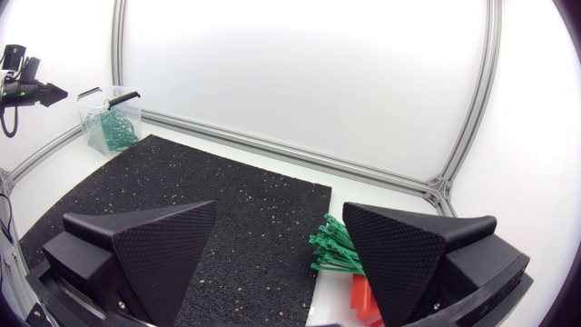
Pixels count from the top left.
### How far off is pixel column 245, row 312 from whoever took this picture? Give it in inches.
approximately 8.9 inches

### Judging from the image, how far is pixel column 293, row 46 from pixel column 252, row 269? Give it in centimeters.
approximately 51.8 centimeters

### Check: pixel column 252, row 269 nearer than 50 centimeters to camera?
yes

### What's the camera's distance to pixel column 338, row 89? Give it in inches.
approximately 20.4 inches

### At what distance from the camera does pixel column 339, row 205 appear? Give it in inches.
approximately 18.5 inches

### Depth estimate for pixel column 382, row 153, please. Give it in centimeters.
approximately 56.1 centimeters

